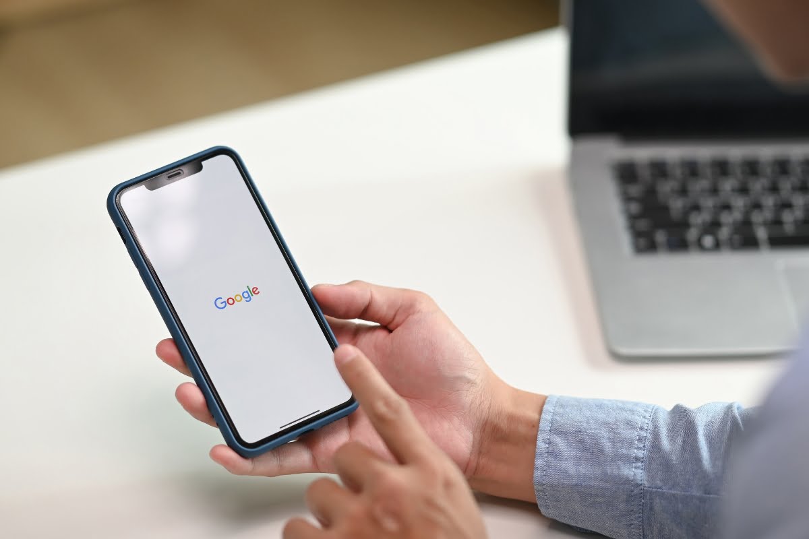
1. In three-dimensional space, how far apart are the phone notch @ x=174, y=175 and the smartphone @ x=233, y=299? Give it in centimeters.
Approx. 7.0 cm.
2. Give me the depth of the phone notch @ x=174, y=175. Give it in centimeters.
Approx. 64.6 cm.
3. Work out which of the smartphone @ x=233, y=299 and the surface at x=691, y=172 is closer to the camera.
The smartphone @ x=233, y=299.
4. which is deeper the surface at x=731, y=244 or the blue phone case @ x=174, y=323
The surface at x=731, y=244.
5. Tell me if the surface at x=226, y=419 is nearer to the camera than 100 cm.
Yes.
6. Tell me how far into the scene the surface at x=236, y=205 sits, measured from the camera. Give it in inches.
Approx. 25.6 in.
